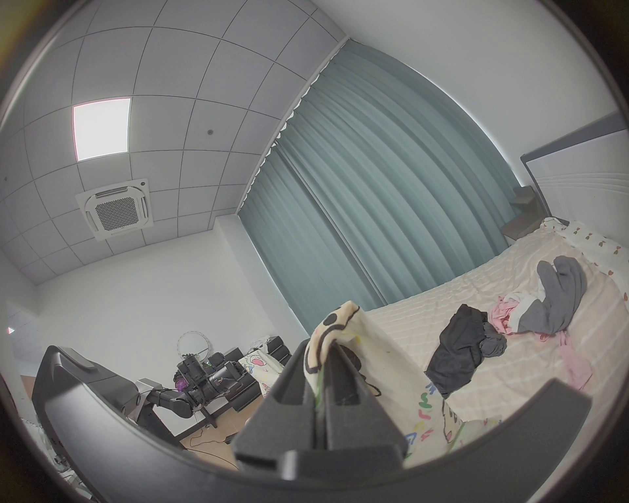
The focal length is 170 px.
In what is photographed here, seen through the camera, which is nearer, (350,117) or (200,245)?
(350,117)

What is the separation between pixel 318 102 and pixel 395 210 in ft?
5.038

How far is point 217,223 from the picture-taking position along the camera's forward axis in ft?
9.690

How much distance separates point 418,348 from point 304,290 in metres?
2.007

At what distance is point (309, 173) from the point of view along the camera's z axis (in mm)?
1945

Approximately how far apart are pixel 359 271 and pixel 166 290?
2904 mm

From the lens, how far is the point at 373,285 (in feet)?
5.932

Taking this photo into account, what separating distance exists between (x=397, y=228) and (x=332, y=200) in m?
0.774

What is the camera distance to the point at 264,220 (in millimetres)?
2737

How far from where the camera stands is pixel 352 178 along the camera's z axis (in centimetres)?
164.6

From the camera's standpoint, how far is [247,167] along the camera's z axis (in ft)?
7.742

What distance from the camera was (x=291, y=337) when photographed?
266.6 centimetres

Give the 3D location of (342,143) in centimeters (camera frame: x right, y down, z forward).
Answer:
(29.7, -114.3, 159.0)

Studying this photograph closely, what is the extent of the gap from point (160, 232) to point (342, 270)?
2968mm

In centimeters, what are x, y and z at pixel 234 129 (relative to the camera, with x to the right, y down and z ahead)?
(-95.9, -146.5, 164.2)

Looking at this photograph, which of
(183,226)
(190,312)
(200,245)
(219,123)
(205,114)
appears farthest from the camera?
(200,245)

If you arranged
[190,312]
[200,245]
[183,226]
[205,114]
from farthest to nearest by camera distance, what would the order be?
1. [200,245]
2. [183,226]
3. [190,312]
4. [205,114]

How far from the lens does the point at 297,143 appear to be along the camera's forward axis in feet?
6.320

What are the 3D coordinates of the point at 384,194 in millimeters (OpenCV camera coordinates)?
(667, -543, 1490)

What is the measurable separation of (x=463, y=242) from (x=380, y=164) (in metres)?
1.031

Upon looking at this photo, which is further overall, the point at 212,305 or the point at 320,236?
the point at 212,305

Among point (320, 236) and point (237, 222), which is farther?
point (237, 222)

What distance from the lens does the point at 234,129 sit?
5.380 ft
